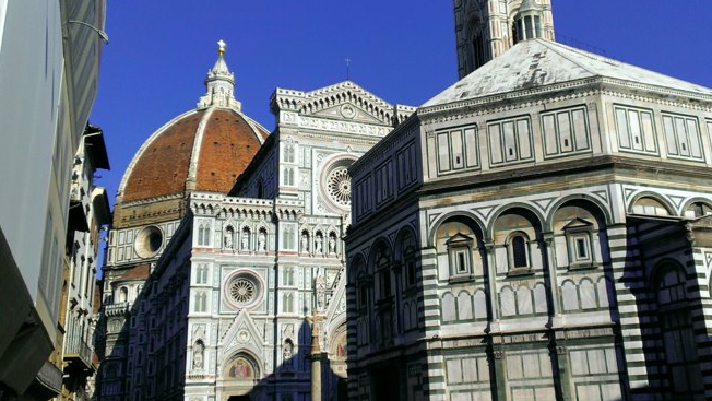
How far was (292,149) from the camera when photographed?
5872 centimetres

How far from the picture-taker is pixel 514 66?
2940cm

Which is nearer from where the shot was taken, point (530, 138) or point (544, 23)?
point (530, 138)

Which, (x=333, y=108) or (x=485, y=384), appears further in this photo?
(x=333, y=108)

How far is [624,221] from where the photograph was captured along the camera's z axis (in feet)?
76.1

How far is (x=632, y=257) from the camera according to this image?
22874mm

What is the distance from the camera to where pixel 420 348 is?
24704 mm

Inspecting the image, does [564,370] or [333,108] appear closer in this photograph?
[564,370]

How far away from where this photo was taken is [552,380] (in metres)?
22.7

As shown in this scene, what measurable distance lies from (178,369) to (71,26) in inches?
1663

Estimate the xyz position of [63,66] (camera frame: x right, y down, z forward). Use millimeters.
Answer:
(-6259, -2886, 16487)

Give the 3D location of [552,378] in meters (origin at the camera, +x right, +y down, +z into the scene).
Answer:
(5.99, 5.44, 22.67)

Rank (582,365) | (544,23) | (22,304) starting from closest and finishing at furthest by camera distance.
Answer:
(22,304), (582,365), (544,23)

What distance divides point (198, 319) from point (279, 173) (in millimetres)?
12813

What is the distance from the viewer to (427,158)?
2662cm

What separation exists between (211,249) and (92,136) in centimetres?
2127

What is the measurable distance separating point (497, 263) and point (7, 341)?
15365 mm

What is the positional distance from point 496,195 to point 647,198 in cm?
488

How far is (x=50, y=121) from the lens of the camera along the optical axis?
14088 millimetres

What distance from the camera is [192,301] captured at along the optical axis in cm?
5237

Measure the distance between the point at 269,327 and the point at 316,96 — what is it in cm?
1889

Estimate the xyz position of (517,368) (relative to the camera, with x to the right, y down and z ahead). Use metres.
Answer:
(5.02, 5.24, 23.18)

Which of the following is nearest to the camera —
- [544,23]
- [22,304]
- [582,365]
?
[22,304]
